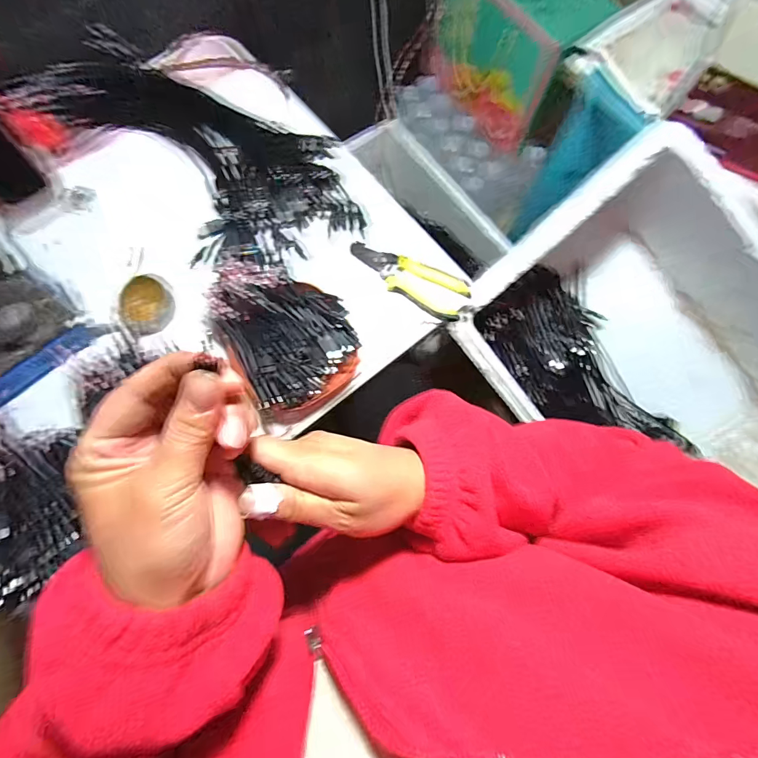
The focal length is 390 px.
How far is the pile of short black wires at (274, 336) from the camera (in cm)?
43.0
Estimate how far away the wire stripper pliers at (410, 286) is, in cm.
48.8
